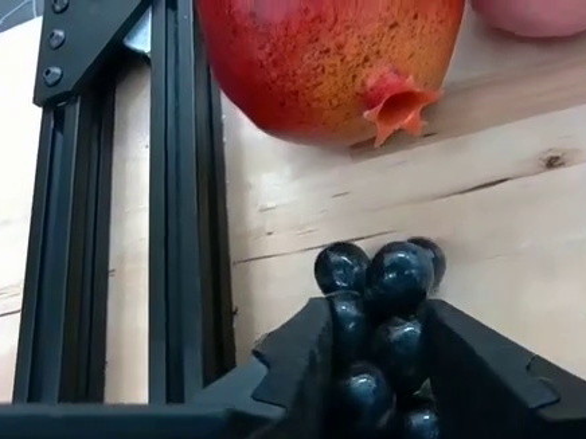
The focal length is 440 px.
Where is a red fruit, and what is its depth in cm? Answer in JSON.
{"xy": [329, 66], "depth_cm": 10.8}
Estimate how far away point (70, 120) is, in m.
0.18
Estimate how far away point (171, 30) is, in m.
0.18
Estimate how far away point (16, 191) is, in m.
0.20
